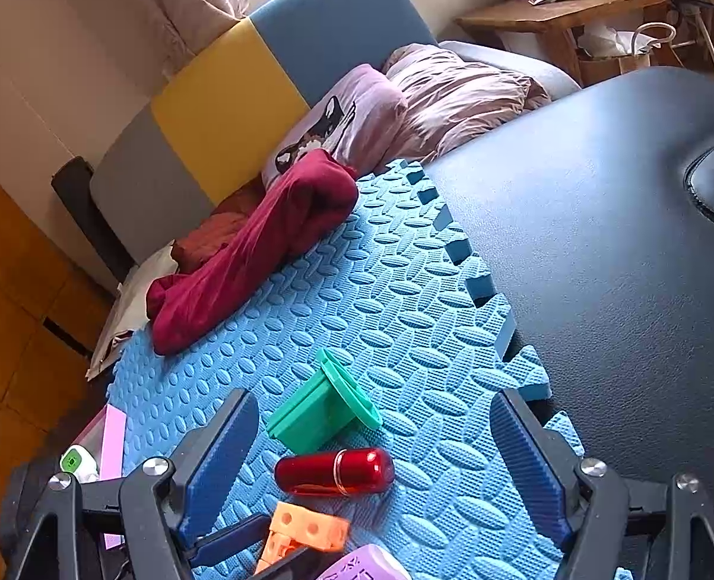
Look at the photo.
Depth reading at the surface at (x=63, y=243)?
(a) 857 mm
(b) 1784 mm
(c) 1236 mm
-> c
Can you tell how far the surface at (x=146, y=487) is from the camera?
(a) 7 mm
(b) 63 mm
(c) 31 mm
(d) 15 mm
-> b
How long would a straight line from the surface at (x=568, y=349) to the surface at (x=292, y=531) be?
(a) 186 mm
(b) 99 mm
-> a
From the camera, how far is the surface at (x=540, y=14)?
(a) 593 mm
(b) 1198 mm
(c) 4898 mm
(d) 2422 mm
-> a
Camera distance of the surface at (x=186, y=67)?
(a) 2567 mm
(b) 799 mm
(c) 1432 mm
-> b
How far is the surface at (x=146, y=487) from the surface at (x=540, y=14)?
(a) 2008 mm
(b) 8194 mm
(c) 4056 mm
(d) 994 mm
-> d
